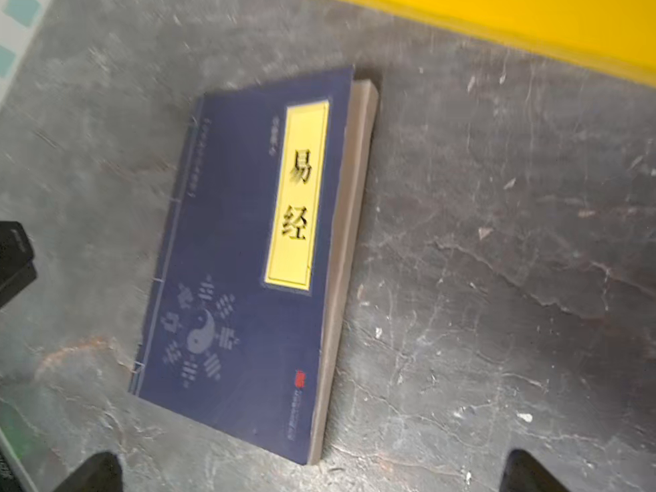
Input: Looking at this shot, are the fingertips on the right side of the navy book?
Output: yes
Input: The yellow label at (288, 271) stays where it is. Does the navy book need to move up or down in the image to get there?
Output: up
